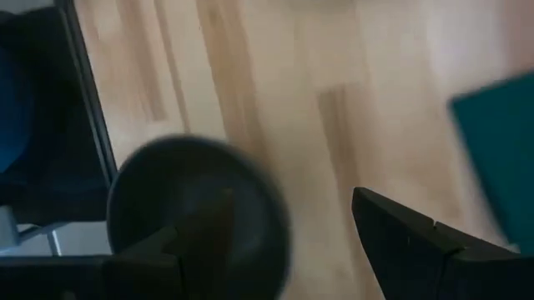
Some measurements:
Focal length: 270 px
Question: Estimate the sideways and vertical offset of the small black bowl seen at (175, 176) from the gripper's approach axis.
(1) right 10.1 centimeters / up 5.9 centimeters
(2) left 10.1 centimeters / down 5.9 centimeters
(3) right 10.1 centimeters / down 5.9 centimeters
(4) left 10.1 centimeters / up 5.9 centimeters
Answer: 2

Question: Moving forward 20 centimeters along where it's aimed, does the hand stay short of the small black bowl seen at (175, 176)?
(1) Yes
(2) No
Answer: 2

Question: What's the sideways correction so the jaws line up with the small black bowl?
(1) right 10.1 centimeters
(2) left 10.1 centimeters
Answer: 2

